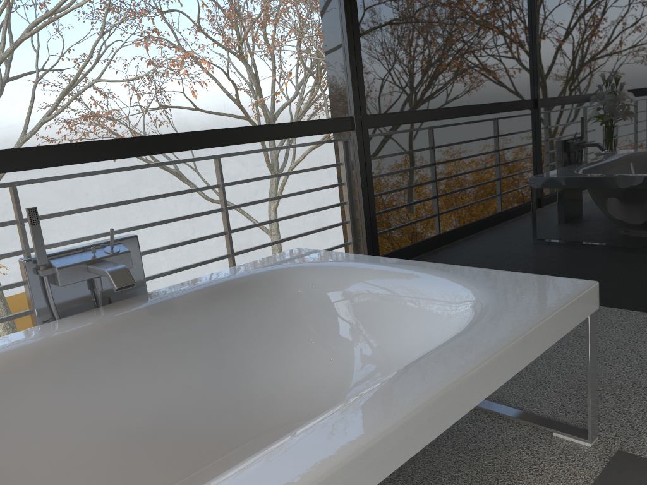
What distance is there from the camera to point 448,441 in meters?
1.80

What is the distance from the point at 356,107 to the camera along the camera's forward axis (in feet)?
11.9

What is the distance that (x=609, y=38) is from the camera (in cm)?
255

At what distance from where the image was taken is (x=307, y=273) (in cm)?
221

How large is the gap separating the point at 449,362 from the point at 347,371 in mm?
881

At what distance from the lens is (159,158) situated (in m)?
4.28

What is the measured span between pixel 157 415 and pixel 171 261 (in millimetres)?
2581

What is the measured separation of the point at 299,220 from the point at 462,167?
7.34 feet

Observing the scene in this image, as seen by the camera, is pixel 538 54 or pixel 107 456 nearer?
pixel 107 456

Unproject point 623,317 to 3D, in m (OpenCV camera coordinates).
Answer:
(1.42, 0.38, 2.66)

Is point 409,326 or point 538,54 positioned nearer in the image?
point 409,326

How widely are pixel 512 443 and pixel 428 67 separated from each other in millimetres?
2203

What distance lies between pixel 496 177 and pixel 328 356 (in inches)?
61.6

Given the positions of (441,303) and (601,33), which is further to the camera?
(601,33)

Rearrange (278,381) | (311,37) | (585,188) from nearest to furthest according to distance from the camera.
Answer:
(278,381), (585,188), (311,37)

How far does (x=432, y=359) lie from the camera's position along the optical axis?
1239 mm

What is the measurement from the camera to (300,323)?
215 centimetres

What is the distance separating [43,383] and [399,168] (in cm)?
246

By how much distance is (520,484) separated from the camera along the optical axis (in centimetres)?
156

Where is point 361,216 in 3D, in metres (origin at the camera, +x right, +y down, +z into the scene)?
(0.26, -0.13, 3.77)

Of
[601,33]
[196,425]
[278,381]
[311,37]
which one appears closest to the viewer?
[196,425]

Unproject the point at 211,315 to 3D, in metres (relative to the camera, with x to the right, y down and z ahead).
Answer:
(-0.41, 0.29, 2.04)

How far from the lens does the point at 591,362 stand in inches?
65.0
